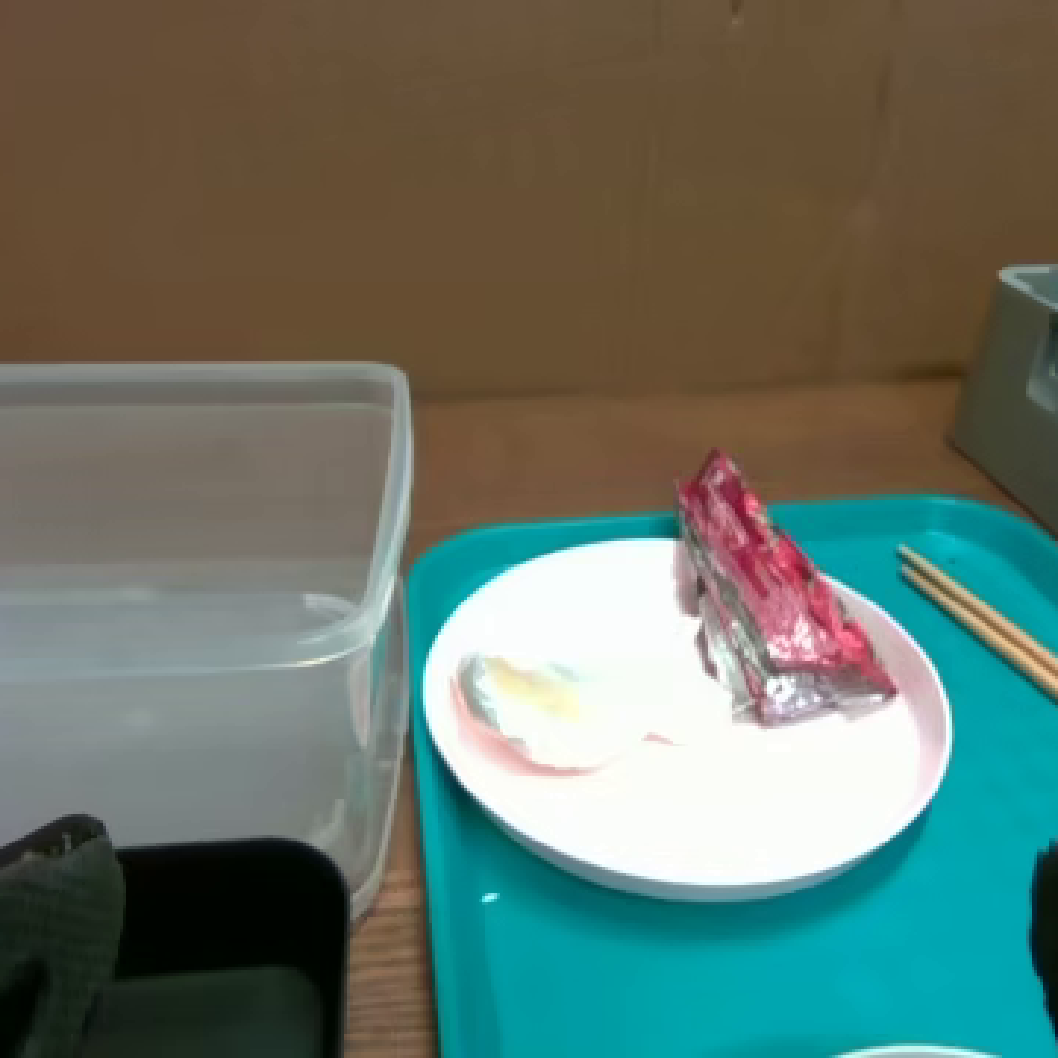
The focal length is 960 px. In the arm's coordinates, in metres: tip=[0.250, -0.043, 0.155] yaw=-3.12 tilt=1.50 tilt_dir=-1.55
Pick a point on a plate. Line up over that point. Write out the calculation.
Plate: at (683, 736)
Going straight down, the gripper lands: below the picture
Error right in the picture ≈ 0.043 m
Error up in the picture ≈ 0.196 m
Picture right, in the arm's axes = (cos(yaw), sin(yaw)) = (cos(-3.12), sin(-3.12)) = (-1.000, -0.022)
Picture up, in the arm's axes = (-sin(yaw), cos(yaw)) = (0.022, -1.000)
Move = error right × picture right + error up × picture up = 0.043 × (-1.000, -0.022) + 0.196 × (0.022, -1.000) = (-0.039, -0.197) m
Target = tip + move = (0.250, -0.043) + (-0.039, -0.197) = (0.211, -0.240) m
Distance to move = √((-0.039)² + (-0.197)²) = 0.201 m
Lined up already (within 0.02 m)? 0.201 ≥ 0.02, so no
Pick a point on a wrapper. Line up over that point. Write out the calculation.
Wrapper: at (780, 603)
Going straight down, the gripper lands: below the picture
Error right in the picture ≈ 0.080 m
Error up in the picture ≈ 0.232 m
Picture right, in the arm's axes = (cos(yaw), sin(yaw)) = (cos(-3.12), sin(-3.12)) = (-1.000, -0.022)
Picture up, in the arm's axes = (-sin(yaw), cos(yaw)) = (0.022, -1.000)
Move = error right × picture right + error up × picture up = 0.080 × (-1.000, -0.022) + 0.232 × (0.022, -1.000) = (-0.075, -0.234) m
Target = tip + move = (0.250, -0.043) + (-0.075, -0.234) = (0.175, -0.277) m
Distance to move = √((-0.075)² + (-0.234)²) = 0.246 m
Lined up already (within 0.02 m)? 0.246 ≥ 0.02, so no
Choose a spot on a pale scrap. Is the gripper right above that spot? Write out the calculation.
Pale scrap: at (539, 706)
Going straight down, the gripper lands: below the picture
Error right in the picture ≈ -0.007 m
Error up in the picture ≈ 0.163 m
Picture right, in the arm's axes = (cos(yaw), sin(yaw)) = (cos(-3.12), sin(-3.12)) = (-1.000, -0.022)
Picture up, in the arm's axes = (-sin(yaw), cos(yaw)) = (0.022, -1.000)
Move = error right × picture right + error up × picture up = -0.007 × (-1.000, -0.022) + 0.163 × (0.022, -1.000) = (0.011, -0.163) m
Target = tip + move = (0.250, -0.043) + (0.011, -0.163) = (0.261, -0.206) m
Distance to move = √(0.011² + (-0.163)²) = 0.163 m
Lined up (within 0.02 m)? 0.163 ≥ 0.02, so no
